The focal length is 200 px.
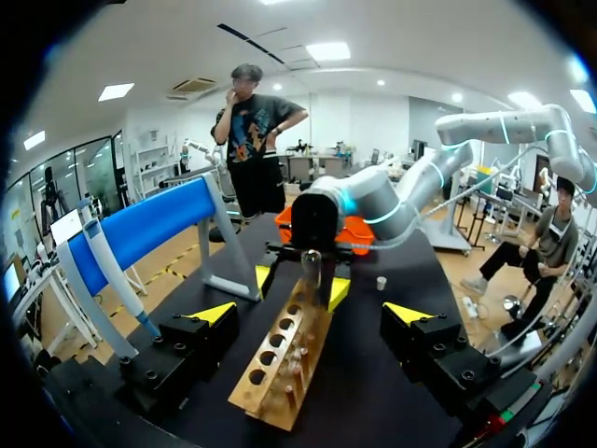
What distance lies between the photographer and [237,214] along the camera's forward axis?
8.584 feet

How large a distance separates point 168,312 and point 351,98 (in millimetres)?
5510

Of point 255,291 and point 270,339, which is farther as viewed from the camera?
point 255,291

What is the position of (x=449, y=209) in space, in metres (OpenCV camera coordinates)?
(1.766, -0.301, 2.018)

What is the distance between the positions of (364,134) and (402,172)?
331.0 centimetres

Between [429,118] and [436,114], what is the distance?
254 millimetres

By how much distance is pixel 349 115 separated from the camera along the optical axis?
440.7 cm

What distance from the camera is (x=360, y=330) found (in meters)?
0.33

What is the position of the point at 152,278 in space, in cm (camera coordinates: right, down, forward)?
(-160.4, 46.4, 154.2)

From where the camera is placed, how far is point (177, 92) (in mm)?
2671

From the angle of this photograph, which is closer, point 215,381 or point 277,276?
point 215,381

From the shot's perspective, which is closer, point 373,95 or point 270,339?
point 270,339

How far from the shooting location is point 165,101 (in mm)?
2874

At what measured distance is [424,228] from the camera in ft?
7.39

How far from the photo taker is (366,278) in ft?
1.54

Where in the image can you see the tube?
[310, 271]

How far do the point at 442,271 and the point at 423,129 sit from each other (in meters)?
5.35

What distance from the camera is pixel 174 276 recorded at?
1601mm
